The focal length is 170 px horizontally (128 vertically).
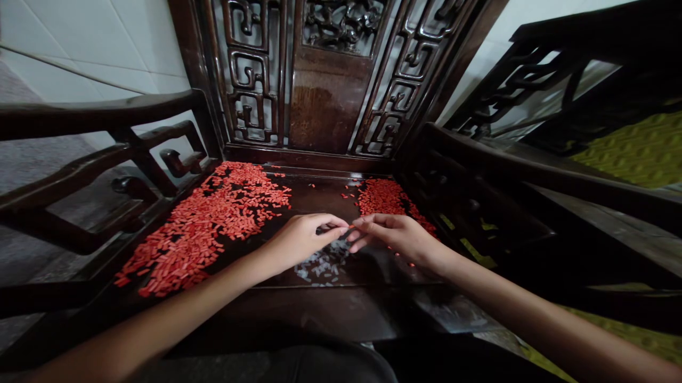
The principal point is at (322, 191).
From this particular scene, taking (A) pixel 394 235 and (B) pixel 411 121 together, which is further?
(B) pixel 411 121

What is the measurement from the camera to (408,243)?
0.213 meters

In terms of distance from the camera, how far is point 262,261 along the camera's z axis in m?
0.198

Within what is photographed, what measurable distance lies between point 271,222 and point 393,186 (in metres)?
0.384

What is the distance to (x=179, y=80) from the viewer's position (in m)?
0.417

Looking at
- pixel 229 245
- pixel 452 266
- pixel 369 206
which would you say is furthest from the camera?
pixel 369 206

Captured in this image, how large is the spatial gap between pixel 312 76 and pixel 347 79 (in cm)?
7.6

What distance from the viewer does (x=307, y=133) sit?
454mm

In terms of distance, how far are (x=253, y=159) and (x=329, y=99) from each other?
0.302m

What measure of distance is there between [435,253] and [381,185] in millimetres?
345

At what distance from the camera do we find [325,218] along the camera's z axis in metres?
0.254

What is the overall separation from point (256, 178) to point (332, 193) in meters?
0.215

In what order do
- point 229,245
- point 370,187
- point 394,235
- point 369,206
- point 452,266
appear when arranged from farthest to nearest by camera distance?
1. point 370,187
2. point 369,206
3. point 229,245
4. point 394,235
5. point 452,266

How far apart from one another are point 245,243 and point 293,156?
342mm

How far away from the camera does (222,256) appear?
277 millimetres

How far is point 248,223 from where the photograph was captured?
333 mm

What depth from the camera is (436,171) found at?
412 millimetres

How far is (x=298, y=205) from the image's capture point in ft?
1.318

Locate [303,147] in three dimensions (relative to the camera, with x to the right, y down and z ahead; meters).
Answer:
(-0.057, -0.171, 0.488)

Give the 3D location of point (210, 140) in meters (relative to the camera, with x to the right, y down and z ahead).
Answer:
(-0.296, -0.175, 0.437)

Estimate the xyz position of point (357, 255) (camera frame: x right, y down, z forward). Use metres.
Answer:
(0.067, 0.162, 0.315)

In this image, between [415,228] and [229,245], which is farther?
[229,245]
